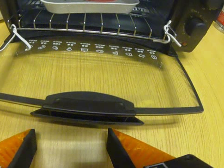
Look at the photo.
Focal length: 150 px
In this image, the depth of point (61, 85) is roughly 0.161 metres.
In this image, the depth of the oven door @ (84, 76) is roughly 0.176 metres.
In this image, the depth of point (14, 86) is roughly 0.144 metres.
